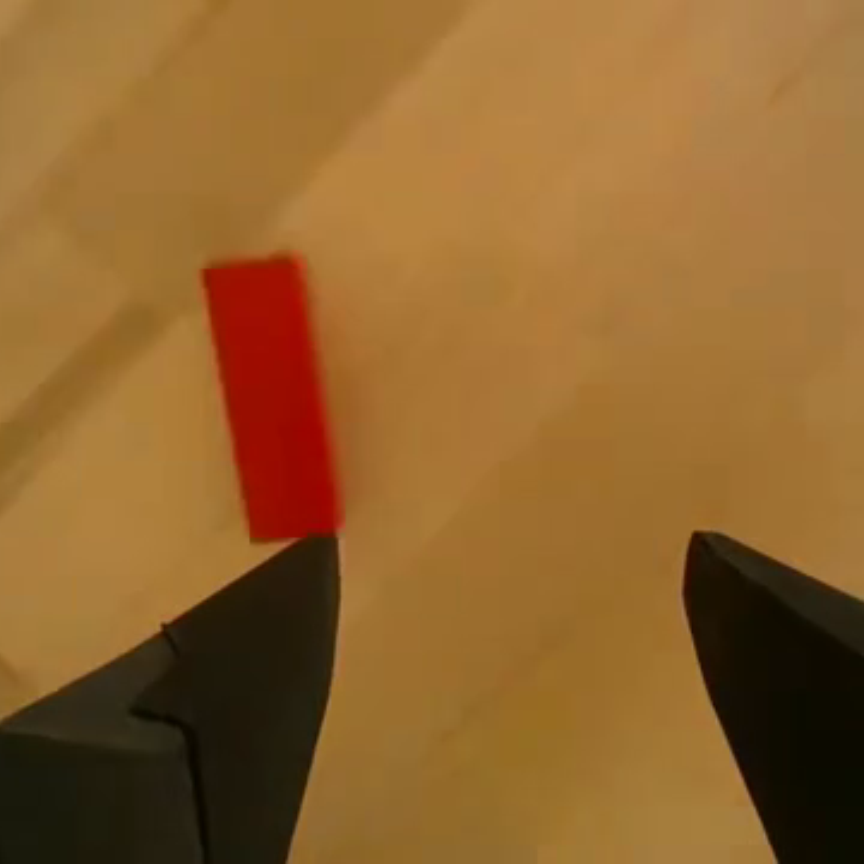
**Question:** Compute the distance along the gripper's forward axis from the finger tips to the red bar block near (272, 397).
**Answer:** Still 4.4 inches.

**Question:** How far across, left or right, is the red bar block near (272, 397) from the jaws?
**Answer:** About 2.2 inches to the left.

